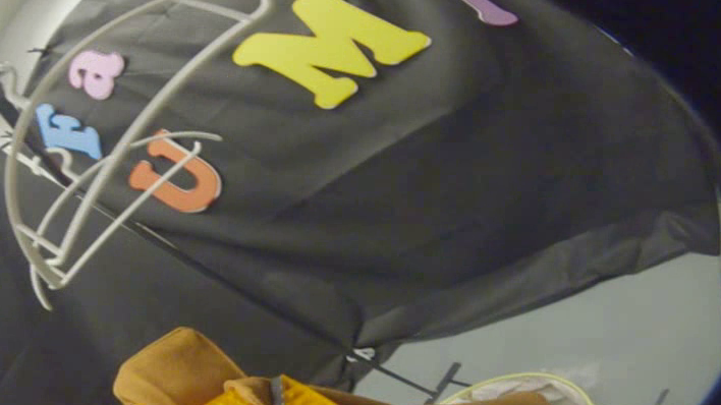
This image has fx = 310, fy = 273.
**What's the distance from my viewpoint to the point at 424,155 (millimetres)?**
The distance from the camera to the point at 424,155 is 767 mm.

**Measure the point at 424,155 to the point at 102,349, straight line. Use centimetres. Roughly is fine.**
The estimated distance from the point at 102,349 to the point at 424,155 is 128 cm.

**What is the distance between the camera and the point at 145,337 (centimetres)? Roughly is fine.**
The estimated depth of the point at 145,337 from the camera is 76 cm.

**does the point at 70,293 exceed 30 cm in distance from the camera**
Yes

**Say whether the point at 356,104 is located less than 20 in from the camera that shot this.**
No

